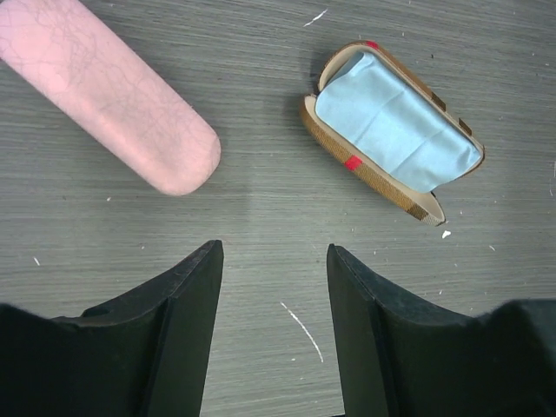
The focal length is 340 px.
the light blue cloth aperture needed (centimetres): 6
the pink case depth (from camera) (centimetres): 20
